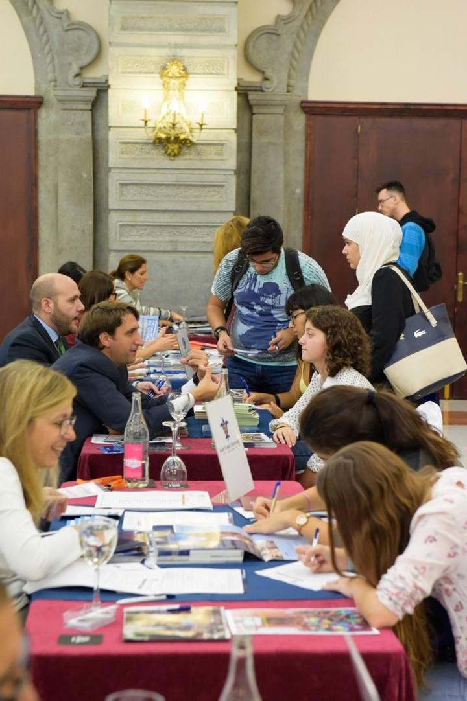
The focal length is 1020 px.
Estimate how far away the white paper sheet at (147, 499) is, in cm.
298.6
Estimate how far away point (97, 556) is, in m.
2.121
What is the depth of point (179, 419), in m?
3.846
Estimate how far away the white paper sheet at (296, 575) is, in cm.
234.4
